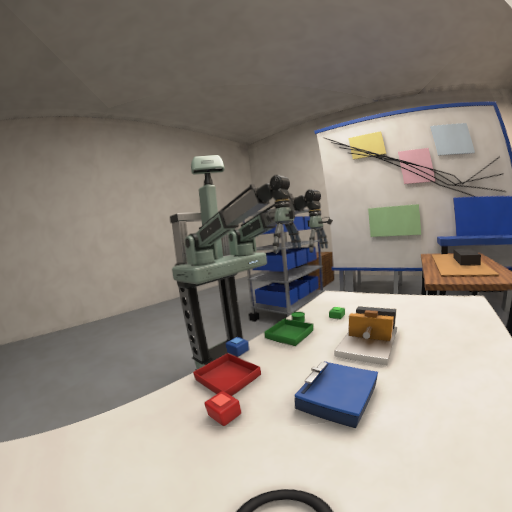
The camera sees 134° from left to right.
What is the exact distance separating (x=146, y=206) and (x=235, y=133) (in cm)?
299.5

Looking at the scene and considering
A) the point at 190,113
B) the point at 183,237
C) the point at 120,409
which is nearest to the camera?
the point at 120,409

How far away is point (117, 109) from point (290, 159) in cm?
414.6

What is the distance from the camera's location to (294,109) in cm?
400.7

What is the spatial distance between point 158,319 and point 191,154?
3.657m

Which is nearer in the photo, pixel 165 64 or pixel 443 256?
pixel 443 256

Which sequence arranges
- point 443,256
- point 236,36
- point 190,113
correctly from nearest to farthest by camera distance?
point 443,256 → point 236,36 → point 190,113

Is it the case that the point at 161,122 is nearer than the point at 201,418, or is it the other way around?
the point at 201,418

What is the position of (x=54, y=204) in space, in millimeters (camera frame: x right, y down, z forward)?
(-3332, -852, 2449)

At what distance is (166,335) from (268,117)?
4805mm

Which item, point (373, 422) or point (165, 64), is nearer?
point (373, 422)

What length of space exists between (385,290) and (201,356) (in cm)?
307.2

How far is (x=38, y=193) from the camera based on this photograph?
219.5cm

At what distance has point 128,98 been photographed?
103.94 inches

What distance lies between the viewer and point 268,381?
1.610 ft

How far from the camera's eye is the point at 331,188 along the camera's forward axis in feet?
8.832

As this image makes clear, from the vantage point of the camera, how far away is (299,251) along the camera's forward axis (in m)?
2.665

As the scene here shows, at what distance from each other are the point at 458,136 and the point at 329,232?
351.3cm

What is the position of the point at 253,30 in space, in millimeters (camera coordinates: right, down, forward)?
(-32, -2884, 1723)

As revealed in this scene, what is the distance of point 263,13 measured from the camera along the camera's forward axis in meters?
1.421

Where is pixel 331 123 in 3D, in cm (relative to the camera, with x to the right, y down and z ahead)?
(175.3, -307.6, 422.0)

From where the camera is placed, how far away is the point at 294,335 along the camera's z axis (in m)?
0.725

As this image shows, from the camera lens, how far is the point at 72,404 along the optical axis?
101.3 cm
